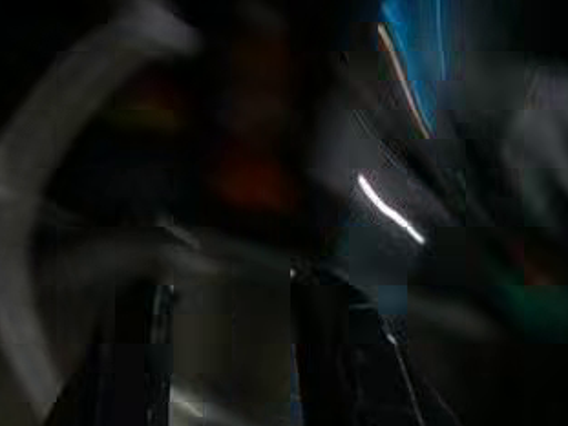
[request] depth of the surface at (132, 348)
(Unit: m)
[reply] 0.080 metres
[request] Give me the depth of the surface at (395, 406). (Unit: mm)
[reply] 77 millimetres
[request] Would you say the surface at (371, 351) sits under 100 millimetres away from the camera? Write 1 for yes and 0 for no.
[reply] 1
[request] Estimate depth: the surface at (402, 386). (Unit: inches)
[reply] 3.2 inches
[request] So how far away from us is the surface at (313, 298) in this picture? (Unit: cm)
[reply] 9.6 centimetres
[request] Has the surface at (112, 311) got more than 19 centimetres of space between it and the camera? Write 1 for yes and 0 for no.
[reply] 0
